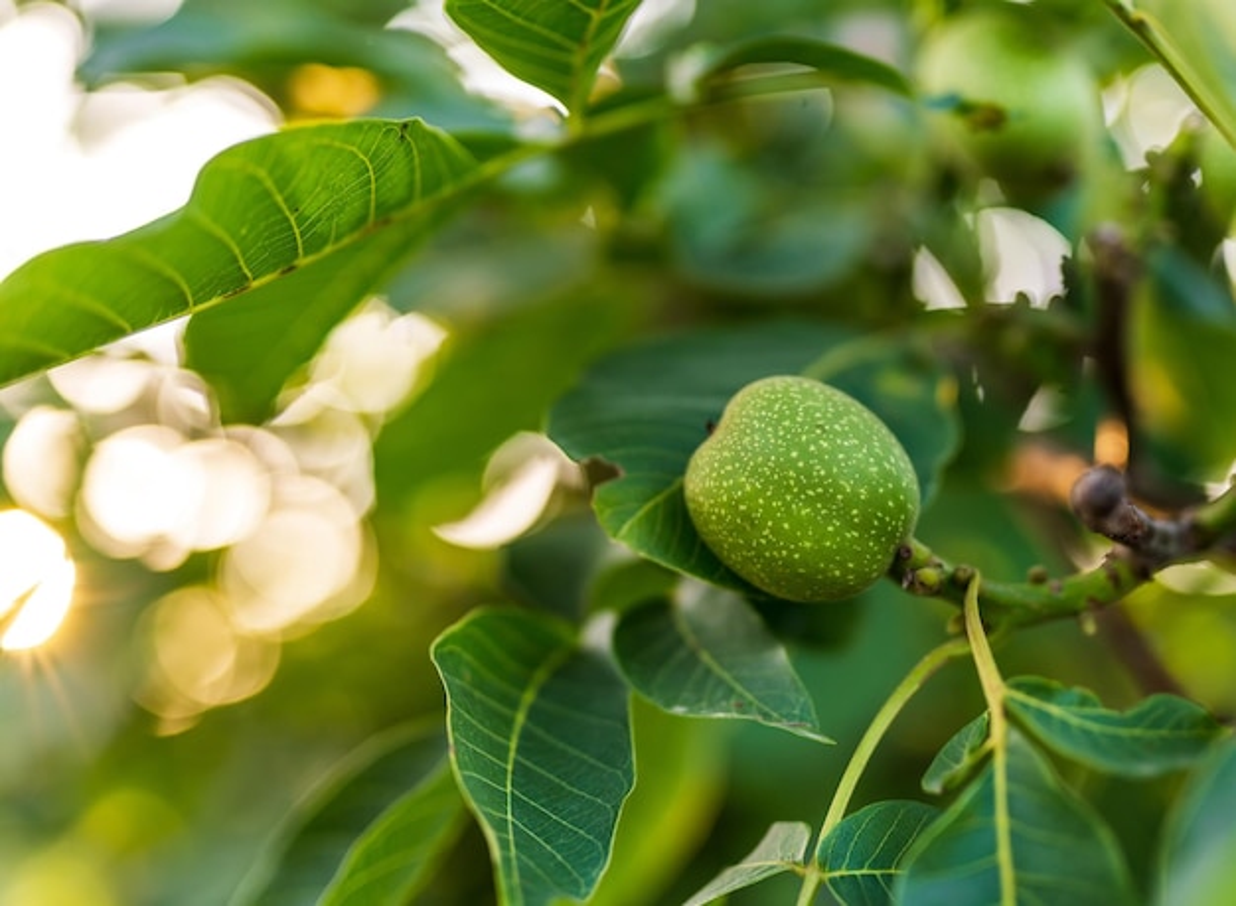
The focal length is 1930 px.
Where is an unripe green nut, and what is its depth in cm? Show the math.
Pixel: (802, 490)
Edges: (717, 427), (891, 557)
Size in pixels = √((891 − 717)² + (557 − 427)²) = 217 px
Real size ≈ 4.2 cm
Distance from the camera = focal length × real size / size in pixels = 1930 × 4.2 / 217 = 37.4 cm
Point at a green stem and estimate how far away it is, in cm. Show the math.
Pixel: (1021, 593)
Edges: (891, 575), (1142, 583)
Size in pixels = √((1142 − 891)² + (583 − 575)²) = 251 px
Real size ≈ 5.0 cm
Distance from the camera = focal length × real size / size in pixels = 1930 × 5.0 / 251 = 38.4 cm
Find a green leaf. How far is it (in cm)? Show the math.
Pixel: (695, 389)
Edges: (573, 456), (936, 370)
Size in pixels = √((936 − 573)² + (456 − 370)²) = 373 px
Real size ≈ 8.6 cm
Distance from the camera = focal length × real size / size in pixels = 1930 × 8.6 / 373 = 44.5 cm
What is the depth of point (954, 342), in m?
0.547
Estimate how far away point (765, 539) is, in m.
0.370
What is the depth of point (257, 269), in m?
0.390
